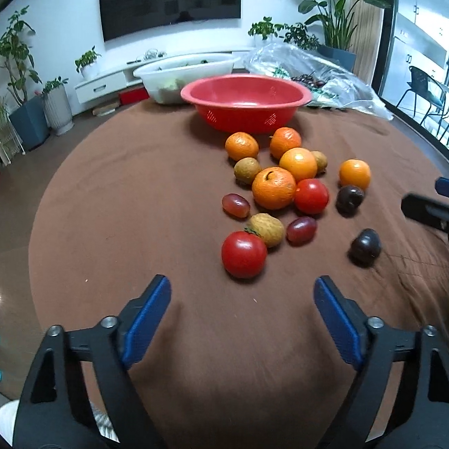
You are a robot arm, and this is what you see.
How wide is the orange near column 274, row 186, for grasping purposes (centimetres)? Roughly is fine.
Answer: Around 4 centimetres
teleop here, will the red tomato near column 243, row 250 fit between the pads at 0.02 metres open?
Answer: Nope
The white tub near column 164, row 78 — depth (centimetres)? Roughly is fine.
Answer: Around 30 centimetres
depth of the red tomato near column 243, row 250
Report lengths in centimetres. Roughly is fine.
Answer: Around 14 centimetres
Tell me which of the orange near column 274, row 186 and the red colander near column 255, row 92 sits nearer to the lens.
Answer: The orange
